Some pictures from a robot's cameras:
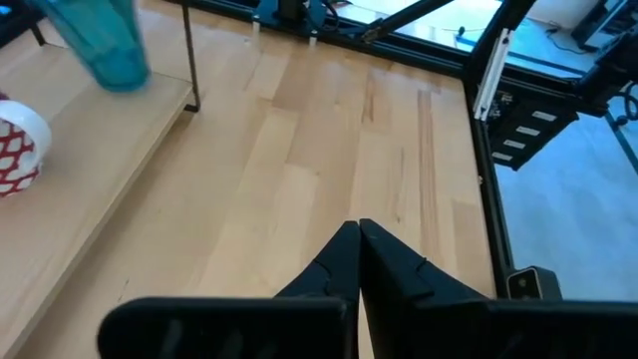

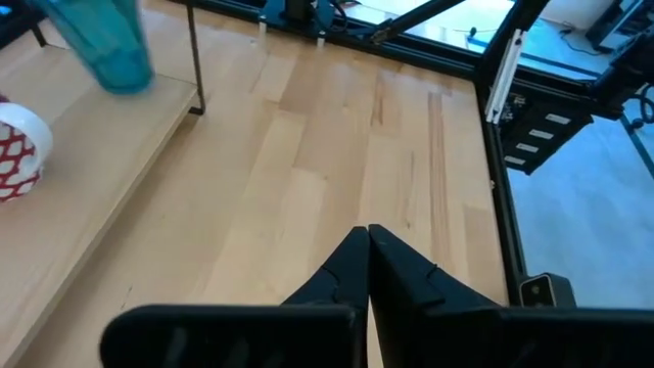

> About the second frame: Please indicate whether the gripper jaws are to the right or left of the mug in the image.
right
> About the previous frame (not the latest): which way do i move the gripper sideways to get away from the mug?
right
